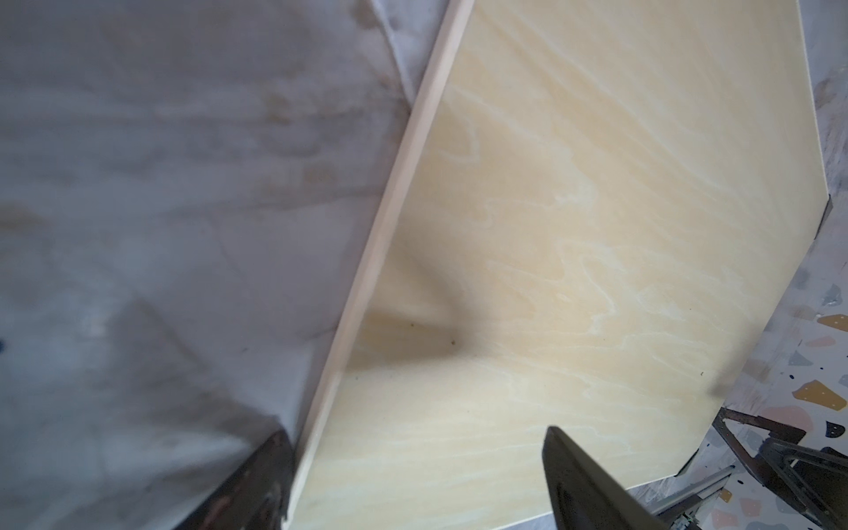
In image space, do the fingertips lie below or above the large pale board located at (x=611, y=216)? below
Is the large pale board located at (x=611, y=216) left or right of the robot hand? right
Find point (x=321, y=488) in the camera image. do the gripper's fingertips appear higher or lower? higher
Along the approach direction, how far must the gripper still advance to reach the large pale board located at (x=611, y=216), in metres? 0.060
